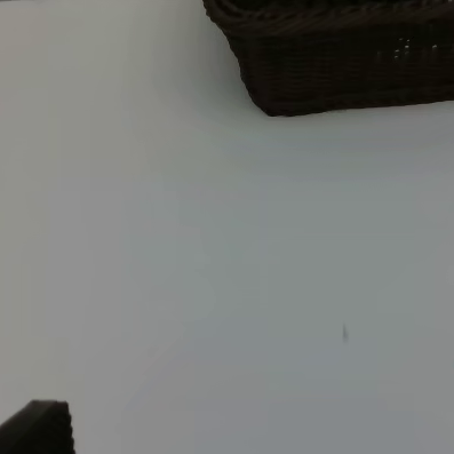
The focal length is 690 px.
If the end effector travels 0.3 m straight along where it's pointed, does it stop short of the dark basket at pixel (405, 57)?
Yes
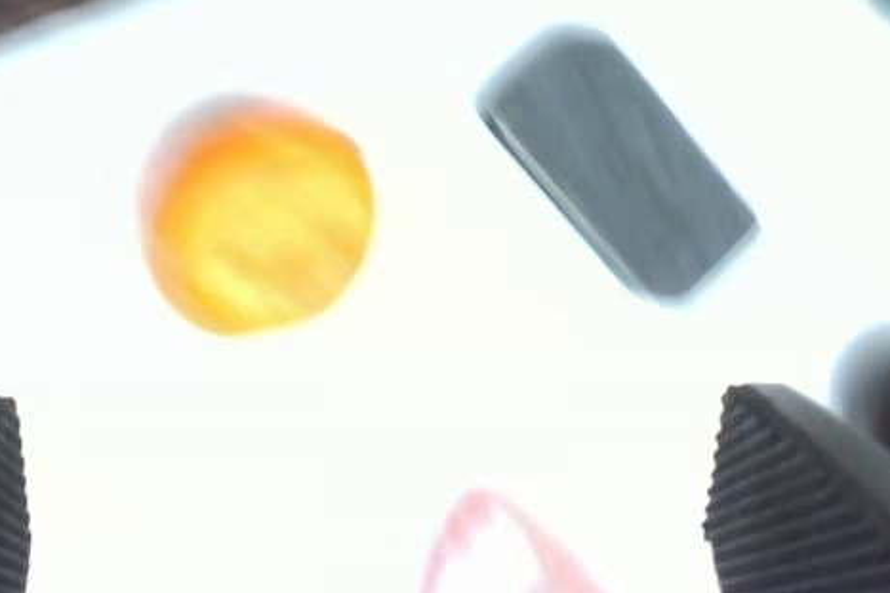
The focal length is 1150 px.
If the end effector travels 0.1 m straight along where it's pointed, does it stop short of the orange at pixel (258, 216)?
Yes
